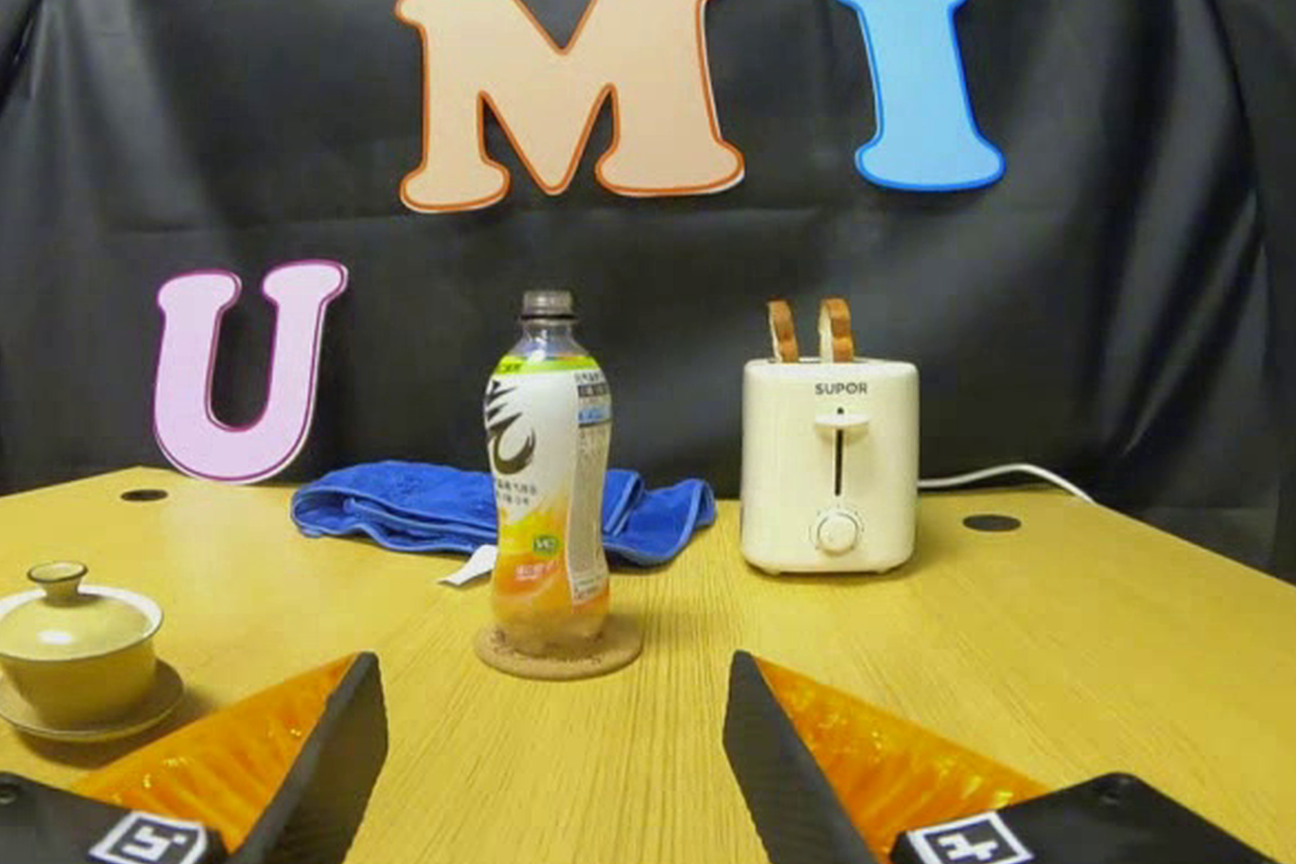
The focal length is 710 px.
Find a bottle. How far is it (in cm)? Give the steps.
Location: (548, 475)
Endpoints: (492, 474), (605, 474)
Apparent size = 605 - 492 = 113 px
Real size: about 6.2 cm
Distance = focal length * real size / apparent size = 710 * 6.2 / 113 = 39.0 cm
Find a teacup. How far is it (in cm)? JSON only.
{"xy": [72, 650], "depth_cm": 22.3}
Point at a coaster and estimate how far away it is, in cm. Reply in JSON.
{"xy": [588, 661], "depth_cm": 37.0}
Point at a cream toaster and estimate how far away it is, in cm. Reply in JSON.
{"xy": [831, 464], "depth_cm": 47.8}
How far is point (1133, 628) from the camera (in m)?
0.314
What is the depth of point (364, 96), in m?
0.859
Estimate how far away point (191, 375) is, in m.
0.892
